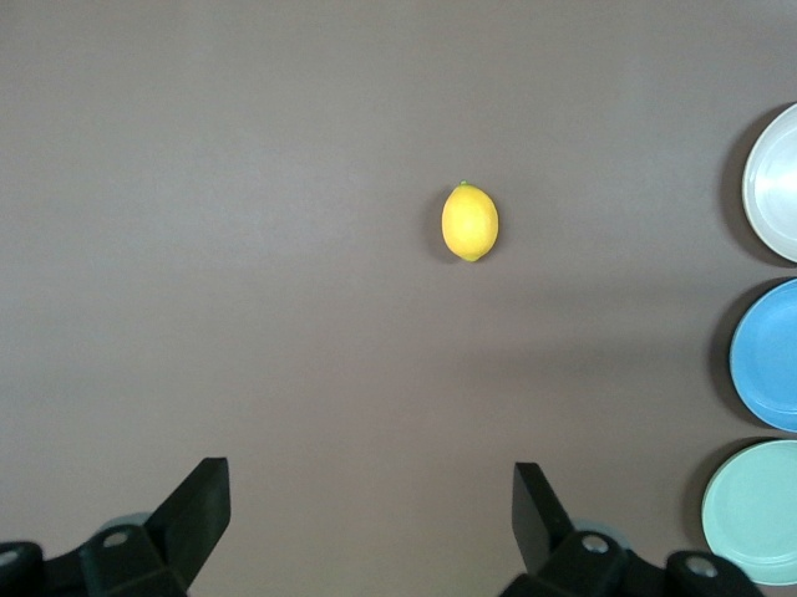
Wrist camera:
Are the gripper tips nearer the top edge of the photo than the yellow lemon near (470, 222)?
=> No.
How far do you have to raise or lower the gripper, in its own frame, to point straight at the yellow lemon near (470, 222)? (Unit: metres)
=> You'd move 0.121 meters up.
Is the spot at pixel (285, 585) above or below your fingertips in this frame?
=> In the frame, the spot at pixel (285, 585) is below the fingertips.
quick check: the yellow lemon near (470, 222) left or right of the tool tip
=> Right, that's it.
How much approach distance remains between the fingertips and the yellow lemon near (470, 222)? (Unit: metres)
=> About 0.400 meters along the axis.
